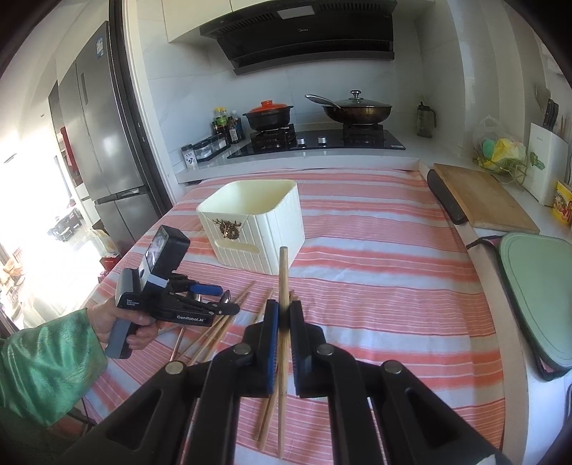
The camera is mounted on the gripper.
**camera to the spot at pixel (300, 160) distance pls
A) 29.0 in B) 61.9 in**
A

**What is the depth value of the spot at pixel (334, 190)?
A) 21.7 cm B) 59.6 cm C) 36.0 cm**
B

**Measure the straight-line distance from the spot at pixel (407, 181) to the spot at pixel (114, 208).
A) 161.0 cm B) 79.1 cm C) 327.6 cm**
A

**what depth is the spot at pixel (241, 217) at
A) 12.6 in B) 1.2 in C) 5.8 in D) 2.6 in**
A

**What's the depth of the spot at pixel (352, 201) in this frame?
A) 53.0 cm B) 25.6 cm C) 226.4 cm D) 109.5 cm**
A

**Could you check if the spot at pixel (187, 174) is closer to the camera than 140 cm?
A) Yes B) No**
A

